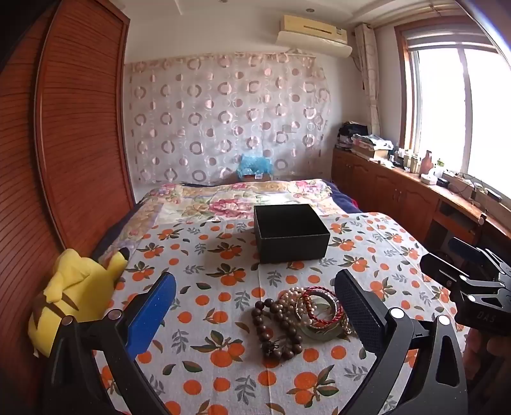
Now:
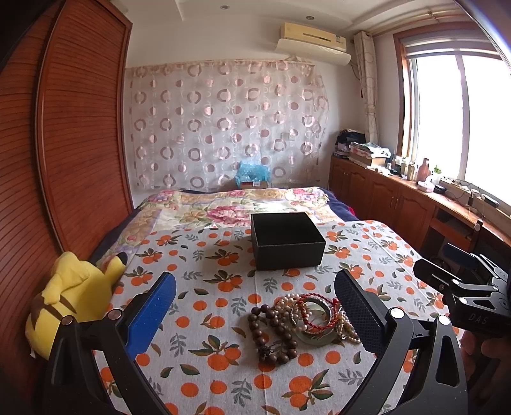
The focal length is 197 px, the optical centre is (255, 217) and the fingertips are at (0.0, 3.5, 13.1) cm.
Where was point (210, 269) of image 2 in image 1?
[213, 263]
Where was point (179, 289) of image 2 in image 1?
[181, 285]
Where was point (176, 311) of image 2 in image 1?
[178, 306]
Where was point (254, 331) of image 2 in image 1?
[258, 326]
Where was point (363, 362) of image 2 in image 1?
[369, 357]
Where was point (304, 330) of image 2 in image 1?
[309, 325]
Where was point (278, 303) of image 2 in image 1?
[282, 296]
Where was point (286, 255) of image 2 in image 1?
[290, 248]
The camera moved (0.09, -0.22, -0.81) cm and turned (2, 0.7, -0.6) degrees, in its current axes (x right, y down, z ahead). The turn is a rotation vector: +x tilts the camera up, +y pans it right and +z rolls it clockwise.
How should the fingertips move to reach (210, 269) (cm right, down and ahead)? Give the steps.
Match in image 1: (213, 263)
Lens distortion: small
Without the rotation = (213, 263) rotated by (-2, -0.7, 0.6) degrees = (210, 270)
Disparity in y = 270 − 269 = 1 px, too small to triangulate
Estimated depth ≈ 35.4 cm
Right of the camera ≈ -8.4 cm
Down from the camera ≈ 9.8 cm
Offset = (right, down, depth) − fingertips = (-8.4, 9.8, 35.4) − (0.0, 3.5, 13.1) = (-8.4, 6.3, 22.3) cm
Between the fingers? no
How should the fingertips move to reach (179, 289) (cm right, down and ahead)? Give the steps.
Match in image 1: (181, 285)
Lens distortion: too large to triangulate
Estimated depth ≈ 30.2 cm
Right of the camera ≈ -12.8 cm
Down from the camera ≈ 12.4 cm
Offset = (right, down, depth) − fingertips = (-12.8, 12.4, 30.2) − (0.0, 3.5, 13.1) = (-12.8, 8.9, 17.1) cm
Between the fingers? no
